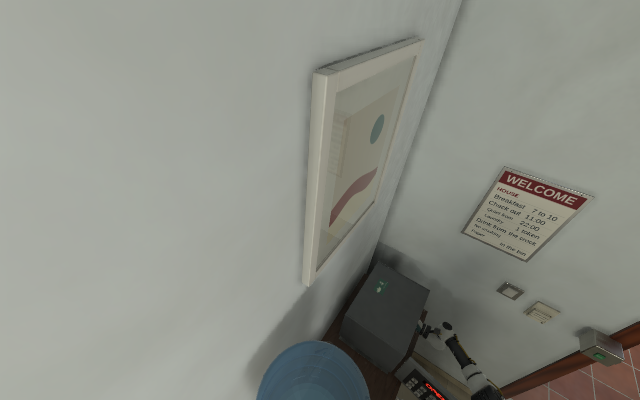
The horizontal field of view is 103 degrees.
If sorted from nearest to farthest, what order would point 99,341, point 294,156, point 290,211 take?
point 99,341 < point 294,156 < point 290,211

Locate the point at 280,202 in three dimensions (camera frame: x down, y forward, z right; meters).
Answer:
(0.004, 0.416, -0.064)

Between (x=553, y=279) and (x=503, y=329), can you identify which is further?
(x=503, y=329)

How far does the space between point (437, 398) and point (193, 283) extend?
1.221 metres

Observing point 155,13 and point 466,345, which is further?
point 466,345

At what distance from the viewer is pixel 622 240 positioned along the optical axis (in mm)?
904

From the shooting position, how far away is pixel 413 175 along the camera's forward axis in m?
1.235

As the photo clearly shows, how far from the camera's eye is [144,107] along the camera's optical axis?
192 millimetres

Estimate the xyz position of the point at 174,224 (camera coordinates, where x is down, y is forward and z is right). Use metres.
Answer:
(0.025, 0.260, -0.147)

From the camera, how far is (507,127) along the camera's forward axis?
923 millimetres

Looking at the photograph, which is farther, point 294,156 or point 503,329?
point 503,329

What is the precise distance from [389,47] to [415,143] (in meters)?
0.720

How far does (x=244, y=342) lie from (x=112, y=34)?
1.814 feet

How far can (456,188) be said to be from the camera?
3.764ft

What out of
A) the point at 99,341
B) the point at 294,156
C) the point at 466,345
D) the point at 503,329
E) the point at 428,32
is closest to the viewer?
the point at 99,341

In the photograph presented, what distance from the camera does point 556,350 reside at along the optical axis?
4.227 feet

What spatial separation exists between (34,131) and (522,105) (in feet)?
3.759

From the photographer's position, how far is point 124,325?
0.262m

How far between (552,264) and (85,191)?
1.481 metres

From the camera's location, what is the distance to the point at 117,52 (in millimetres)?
165

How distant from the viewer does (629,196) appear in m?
0.834

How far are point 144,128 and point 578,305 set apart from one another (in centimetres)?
162.8

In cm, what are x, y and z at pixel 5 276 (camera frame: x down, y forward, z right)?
(4.9, 16.6, -20.3)
